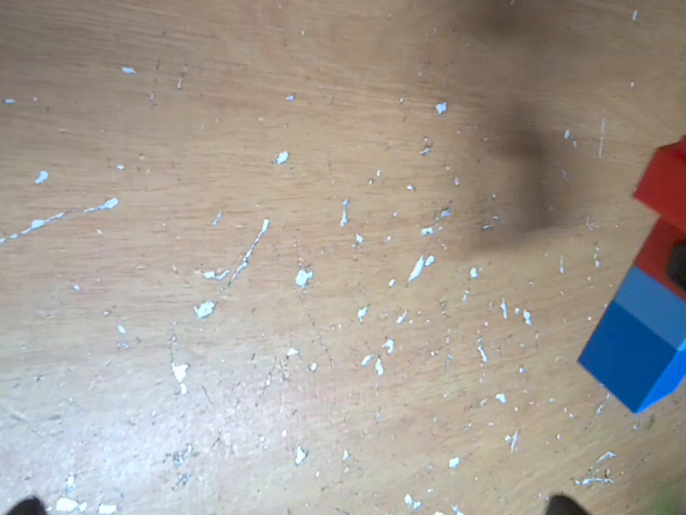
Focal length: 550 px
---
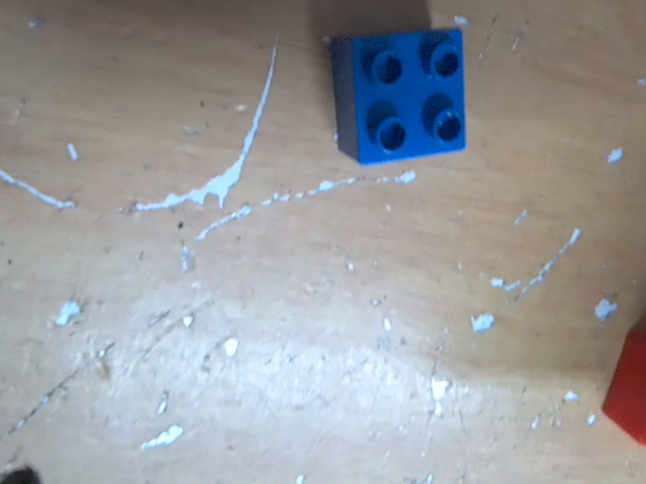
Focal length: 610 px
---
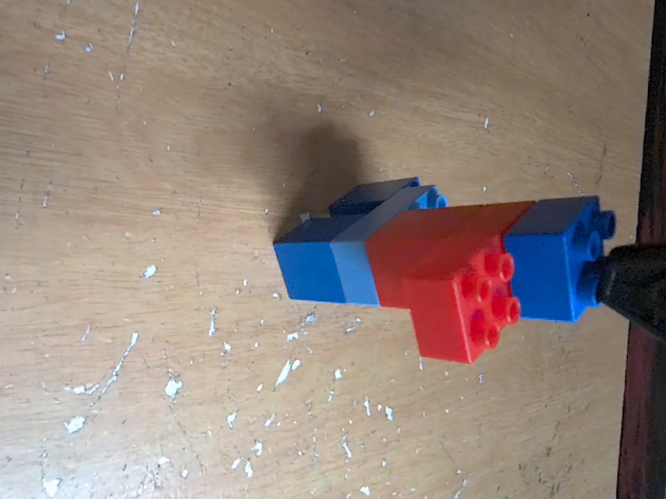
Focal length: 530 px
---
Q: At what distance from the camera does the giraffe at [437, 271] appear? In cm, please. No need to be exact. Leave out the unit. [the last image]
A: 21
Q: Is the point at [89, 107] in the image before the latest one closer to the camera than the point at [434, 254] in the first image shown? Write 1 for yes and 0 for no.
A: 1
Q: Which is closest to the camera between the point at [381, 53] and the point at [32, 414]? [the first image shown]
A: point at [32, 414]
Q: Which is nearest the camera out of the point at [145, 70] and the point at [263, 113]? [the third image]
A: point at [145, 70]
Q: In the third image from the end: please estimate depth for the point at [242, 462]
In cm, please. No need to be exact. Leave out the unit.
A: 25
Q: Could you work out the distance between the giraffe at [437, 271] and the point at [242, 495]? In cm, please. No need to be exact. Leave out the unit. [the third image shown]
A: 16
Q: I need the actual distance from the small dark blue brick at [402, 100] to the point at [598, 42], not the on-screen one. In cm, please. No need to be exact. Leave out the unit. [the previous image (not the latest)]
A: 8
